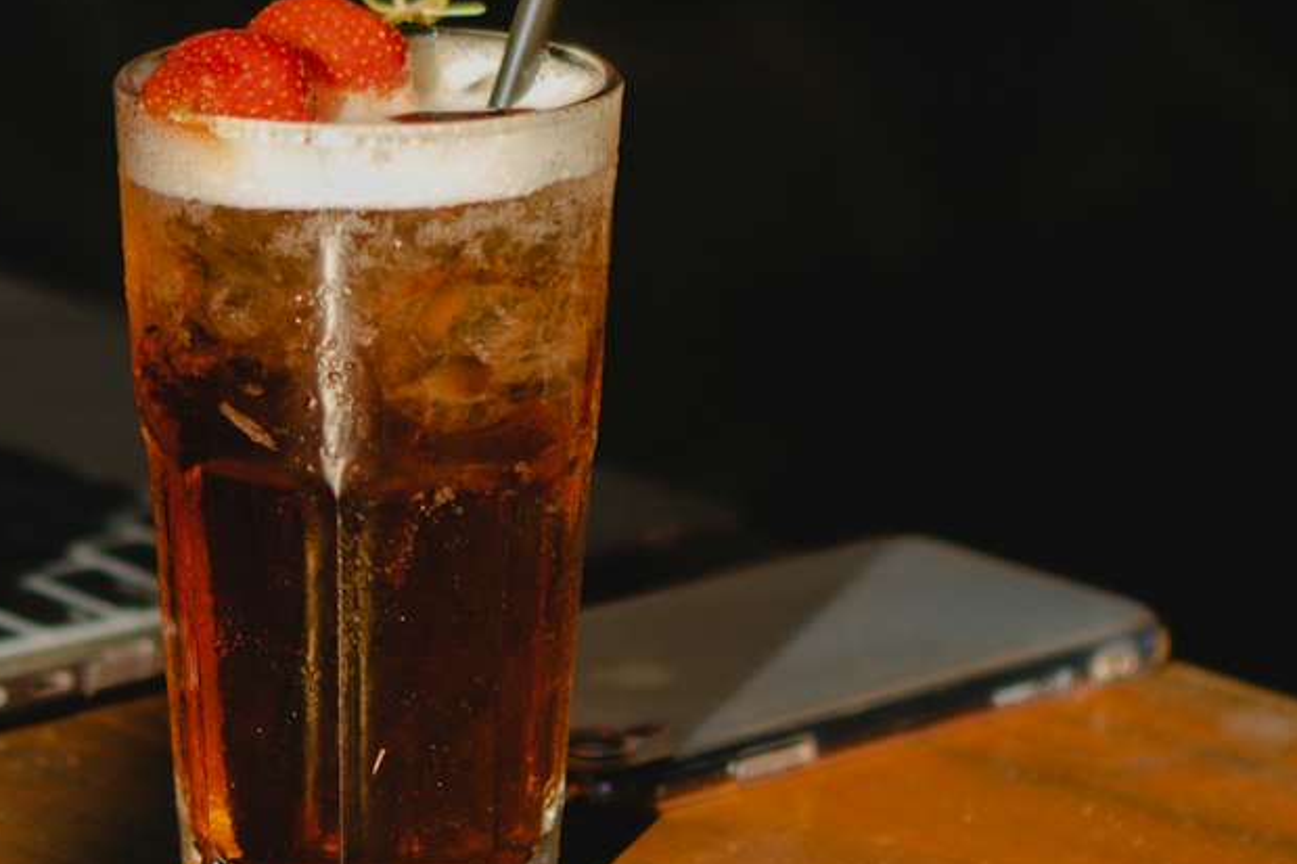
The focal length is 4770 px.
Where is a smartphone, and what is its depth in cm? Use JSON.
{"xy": [825, 660], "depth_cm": 86.4}
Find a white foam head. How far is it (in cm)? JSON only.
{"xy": [392, 134], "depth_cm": 73.6}
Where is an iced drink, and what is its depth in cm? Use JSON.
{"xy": [373, 492], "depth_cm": 76.0}
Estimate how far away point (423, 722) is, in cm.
76.3
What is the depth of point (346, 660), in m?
0.77
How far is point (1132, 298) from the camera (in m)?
2.27
